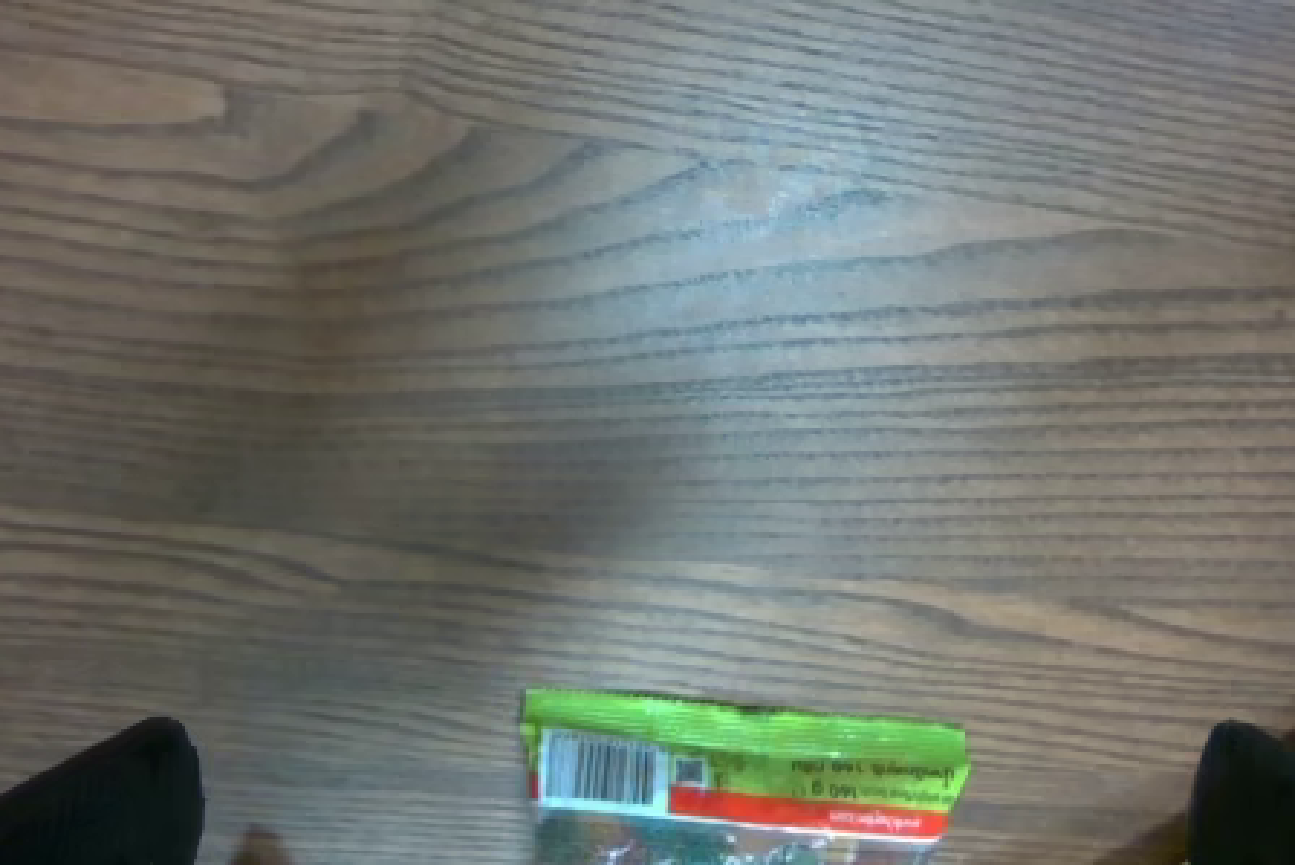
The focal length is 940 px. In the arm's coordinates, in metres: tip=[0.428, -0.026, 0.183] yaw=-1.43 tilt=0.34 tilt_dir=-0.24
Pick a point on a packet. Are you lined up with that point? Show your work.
Packet: pixel (738, 820)
Where the gripper would land: (592, 466)
Offset right in the picture ≈ 0.041 m
Offset up in the picture ≈ -0.101 m
Picture right, in the arm's axes = (cos(yaw), sin(yaw)) = (cos(-1.43), sin(-1.43)) = (0.140, -0.990)
Picture up, in the arm's axes = (-sin(yaw), cos(yaw)) = (0.990, 0.140)
Move = offset right × picture right + offset up × picture up = 0.041 × (0.140, -0.990) + (-0.101) × (0.990, 0.140) = (-0.094, -0.055) m
Target = tip + move = (0.428, -0.026) + (-0.094, -0.055) = (0.334, -0.081) m
Length of the move = √((-0.094)² + (-0.055)²) = 0.109 m
Lined up (within 0.02 m)? 0.109 ≥ 0.02, so no
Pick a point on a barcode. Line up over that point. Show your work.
Barcode: pixel (602, 770)
Where the gripper would land: (592, 466)
Offset right in the picture ≈ 0.002 m
Offset up in the picture ≈ -0.087 m
Picture right, in the arm's axes = (cos(yaw), sin(yaw)) = (cos(-1.43), sin(-1.43)) = (0.140, -0.990)
Picture up, in the arm's axes = (-sin(yaw), cos(yaw)) = (0.990, 0.140)
Move = offset right × picture right + offset up × picture up = 0.002 × (0.140, -0.990) + (-0.087) × (0.990, 0.140) = (-0.086, -0.014) m
Target = tip + move = (0.428, -0.026) + (-0.086, -0.014) = (0.342, -0.040) m
Length of the move = √((-0.086)² + (-0.014)²) = 0.087 m
Lined up already (within 0.02 m)? 0.087 ≥ 0.02, so no
